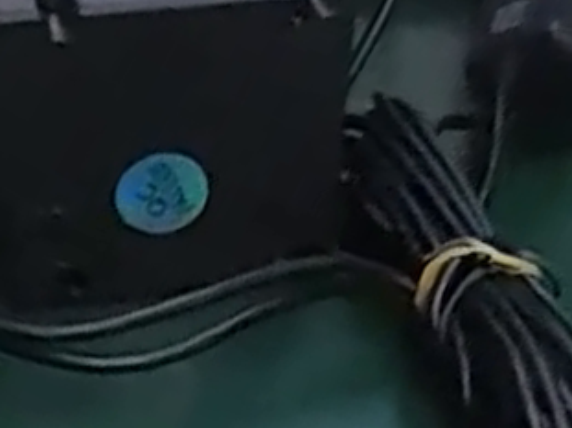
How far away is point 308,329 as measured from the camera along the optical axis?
10.68 inches

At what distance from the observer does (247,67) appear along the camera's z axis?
273mm

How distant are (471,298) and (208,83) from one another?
6.9 centimetres

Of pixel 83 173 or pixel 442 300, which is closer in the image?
pixel 442 300

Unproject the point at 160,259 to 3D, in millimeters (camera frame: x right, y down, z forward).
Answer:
(-27, 10, 288)

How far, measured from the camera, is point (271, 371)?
0.267m

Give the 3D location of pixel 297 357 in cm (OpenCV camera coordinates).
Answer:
(0.2, 2.9, 26.8)

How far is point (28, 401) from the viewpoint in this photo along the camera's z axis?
26.9cm

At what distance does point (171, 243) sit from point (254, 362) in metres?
0.036

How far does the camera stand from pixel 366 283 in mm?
275

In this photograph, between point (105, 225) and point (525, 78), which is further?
point (525, 78)

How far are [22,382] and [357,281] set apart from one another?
0.238ft

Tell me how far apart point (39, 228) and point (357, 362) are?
7.4 cm

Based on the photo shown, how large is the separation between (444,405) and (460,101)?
98mm

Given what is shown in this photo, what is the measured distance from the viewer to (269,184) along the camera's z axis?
28.3 centimetres

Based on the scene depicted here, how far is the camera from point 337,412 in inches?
10.32

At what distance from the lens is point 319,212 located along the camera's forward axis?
0.283 meters

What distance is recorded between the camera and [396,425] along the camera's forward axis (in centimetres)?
26.0

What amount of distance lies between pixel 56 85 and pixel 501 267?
100mm

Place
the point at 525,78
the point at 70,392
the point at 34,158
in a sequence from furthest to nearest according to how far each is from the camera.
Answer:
1. the point at 525,78
2. the point at 34,158
3. the point at 70,392

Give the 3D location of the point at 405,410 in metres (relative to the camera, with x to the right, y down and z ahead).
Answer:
(0.023, 0.039, 0.262)

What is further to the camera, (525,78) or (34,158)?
(525,78)

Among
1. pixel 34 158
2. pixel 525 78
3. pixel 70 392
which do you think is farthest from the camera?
pixel 525 78
